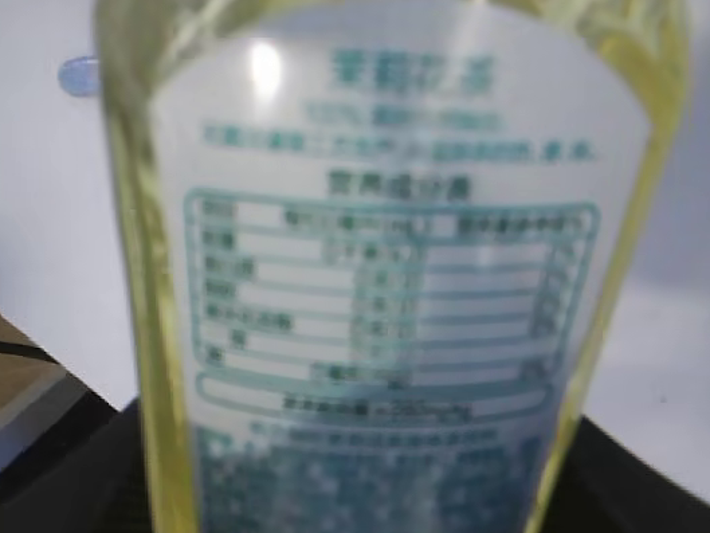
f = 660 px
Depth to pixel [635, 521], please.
~74 mm
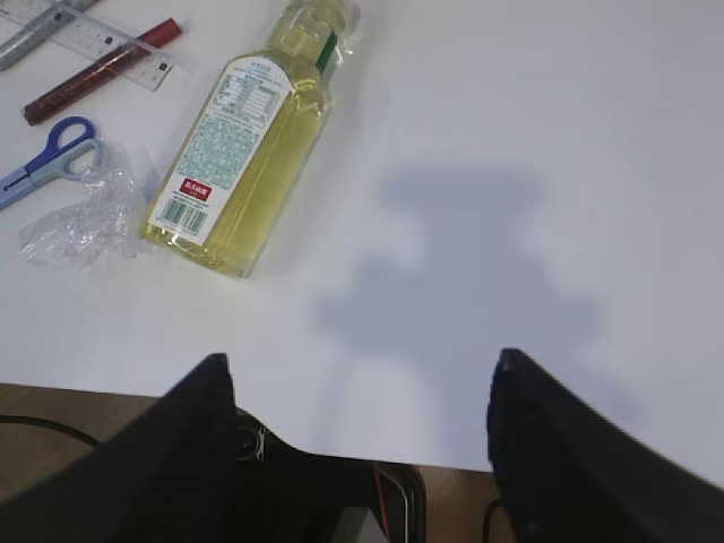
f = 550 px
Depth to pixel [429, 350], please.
~347 mm
